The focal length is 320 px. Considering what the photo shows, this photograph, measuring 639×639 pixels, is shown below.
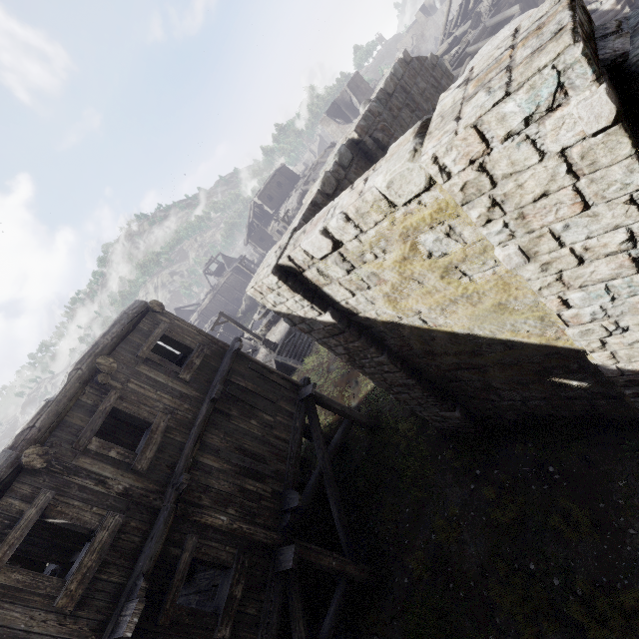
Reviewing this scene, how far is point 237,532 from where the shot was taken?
278 inches

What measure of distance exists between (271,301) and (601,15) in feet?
50.2

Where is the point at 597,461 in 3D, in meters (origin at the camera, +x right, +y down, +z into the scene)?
(5.42, 2.77, 6.22)

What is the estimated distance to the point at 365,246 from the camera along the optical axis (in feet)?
15.6

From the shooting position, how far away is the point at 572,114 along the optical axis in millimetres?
2416

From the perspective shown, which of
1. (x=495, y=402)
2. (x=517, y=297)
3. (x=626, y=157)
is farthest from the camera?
(x=495, y=402)

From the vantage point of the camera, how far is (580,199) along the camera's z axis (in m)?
2.88

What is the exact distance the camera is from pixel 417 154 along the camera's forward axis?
3.38 meters

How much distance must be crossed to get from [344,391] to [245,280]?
41276 mm

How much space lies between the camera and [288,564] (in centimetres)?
686

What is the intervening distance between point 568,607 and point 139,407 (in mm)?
9011

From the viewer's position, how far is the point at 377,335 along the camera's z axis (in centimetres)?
686

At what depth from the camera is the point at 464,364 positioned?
6.50 metres

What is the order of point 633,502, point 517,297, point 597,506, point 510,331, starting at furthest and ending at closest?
point 597,506 → point 633,502 → point 510,331 → point 517,297

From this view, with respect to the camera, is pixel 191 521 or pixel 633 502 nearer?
pixel 633 502

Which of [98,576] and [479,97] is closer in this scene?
[479,97]

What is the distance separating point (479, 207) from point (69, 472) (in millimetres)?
7860

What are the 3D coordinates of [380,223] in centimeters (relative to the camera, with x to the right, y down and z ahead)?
(83, -131, 434)

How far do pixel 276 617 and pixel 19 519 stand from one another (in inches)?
200

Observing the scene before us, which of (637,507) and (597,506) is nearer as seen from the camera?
(637,507)

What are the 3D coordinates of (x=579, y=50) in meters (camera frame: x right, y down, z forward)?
(1.75, -1.81, 2.15)

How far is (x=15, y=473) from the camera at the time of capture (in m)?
5.46

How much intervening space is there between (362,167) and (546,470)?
27.6ft
